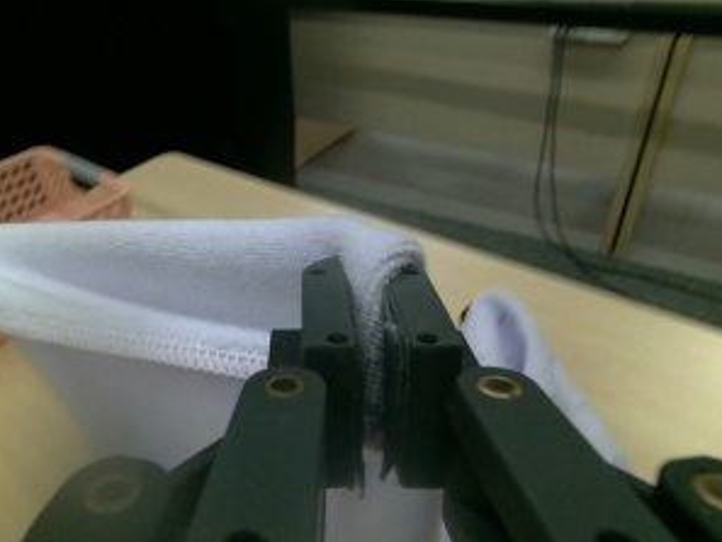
Of the spot at pixel x=30, y=390 and the cloth at x=127, y=275, which sits deeper in the scene? Tell me briefly.
the spot at pixel x=30, y=390
Report the depth value at the spot at pixel x=66, y=351. No need to be exact. Tell me briefly.
Roughly 132 mm from the viewpoint.
I'd like the distance from the camera to the spot at pixel x=587, y=394. No need to be exact. Tell me briefly.
Around 393 mm.
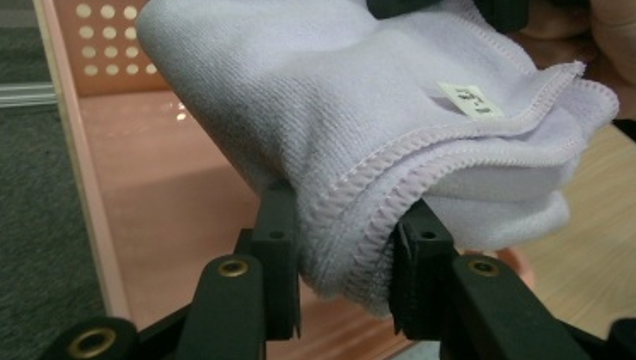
Of the stitched hem at x=350, y=238 and the spot at pixel x=208, y=203, which sits deeper in the scene? Tell me briefly.
the spot at pixel x=208, y=203
Report the depth value at the spot at pixel x=624, y=311. No need to be exact. Tell me briefly.
Roughly 356 mm from the viewpoint.
I'd like the distance from the camera to the spot at pixel x=418, y=125. No need to be exact. Tell me briefly.
Around 98 mm.
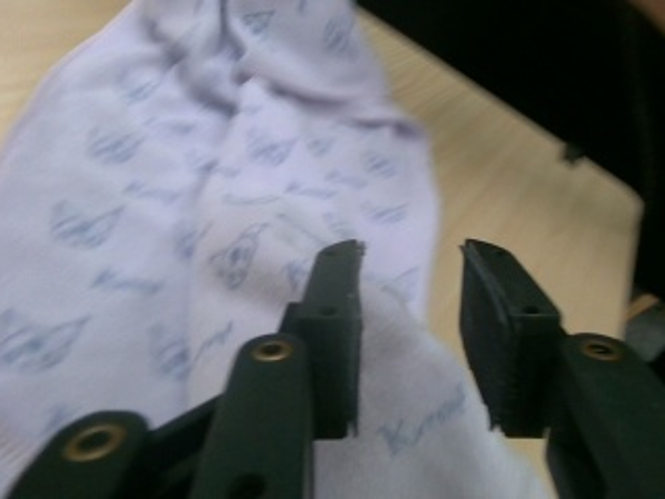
Of the spot at pixel x=256, y=294 and the spot at pixel x=165, y=142, which sits deeper in the scene? Tell me briefly.
the spot at pixel x=165, y=142
Report the depth value at the cloth at x=167, y=208. No need to be exact. Tell me briefly.
Roughly 245 mm from the viewpoint.
I'd like the distance from the camera to the spot at pixel x=533, y=202. No need to be exact. Tell me briefly.
Around 383 mm.
